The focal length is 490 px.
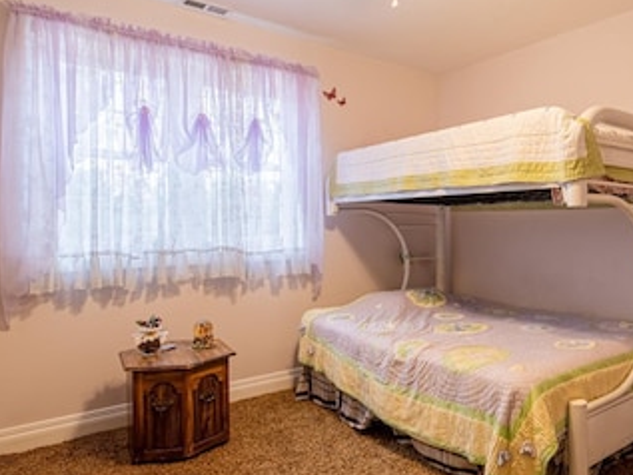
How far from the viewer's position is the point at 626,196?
201cm

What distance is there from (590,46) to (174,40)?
2.51m

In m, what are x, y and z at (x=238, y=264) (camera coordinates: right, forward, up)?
(-0.42, 3.22, -0.16)

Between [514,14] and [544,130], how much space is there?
1337 millimetres

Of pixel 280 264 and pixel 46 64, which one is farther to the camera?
pixel 280 264

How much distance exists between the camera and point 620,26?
8.29ft

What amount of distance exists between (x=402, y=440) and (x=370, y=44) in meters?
2.60

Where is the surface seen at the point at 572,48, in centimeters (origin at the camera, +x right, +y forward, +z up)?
(167, 282, 124)

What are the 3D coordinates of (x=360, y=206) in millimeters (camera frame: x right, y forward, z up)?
(359, 3487, 228)

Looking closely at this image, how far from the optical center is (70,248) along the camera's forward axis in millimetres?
2866

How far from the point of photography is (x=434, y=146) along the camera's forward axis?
234cm

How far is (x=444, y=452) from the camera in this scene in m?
2.11

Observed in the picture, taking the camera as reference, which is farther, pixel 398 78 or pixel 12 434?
pixel 398 78

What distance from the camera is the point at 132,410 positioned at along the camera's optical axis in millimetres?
2530

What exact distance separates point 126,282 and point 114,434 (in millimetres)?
798

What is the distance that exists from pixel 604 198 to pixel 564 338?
31.7 inches

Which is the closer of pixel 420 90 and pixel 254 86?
pixel 254 86

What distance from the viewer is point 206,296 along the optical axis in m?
3.19

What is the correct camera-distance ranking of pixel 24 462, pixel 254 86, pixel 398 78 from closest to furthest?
pixel 24 462 < pixel 254 86 < pixel 398 78

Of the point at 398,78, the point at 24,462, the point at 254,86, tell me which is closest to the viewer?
the point at 24,462

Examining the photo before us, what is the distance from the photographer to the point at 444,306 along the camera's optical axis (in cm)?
315

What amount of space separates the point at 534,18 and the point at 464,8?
18.2 inches

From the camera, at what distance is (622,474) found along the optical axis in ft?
6.14
